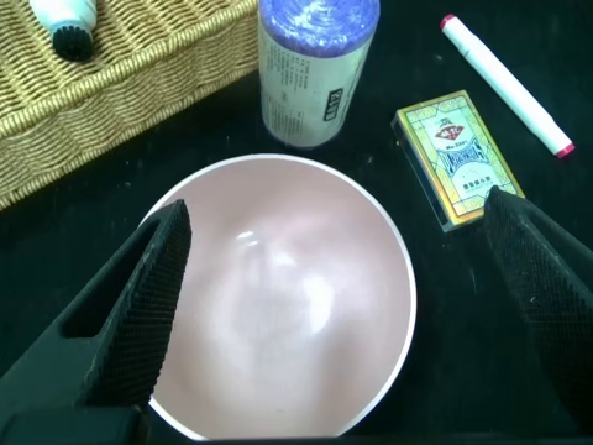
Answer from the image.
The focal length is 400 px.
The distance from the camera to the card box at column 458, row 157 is 289 millimeters.
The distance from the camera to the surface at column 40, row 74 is 298 millimeters.
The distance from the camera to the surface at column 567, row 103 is 331 millimeters.
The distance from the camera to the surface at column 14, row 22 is 310 millimeters.
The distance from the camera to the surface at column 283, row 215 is 259 millimeters.
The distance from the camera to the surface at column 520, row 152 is 314 millimeters.
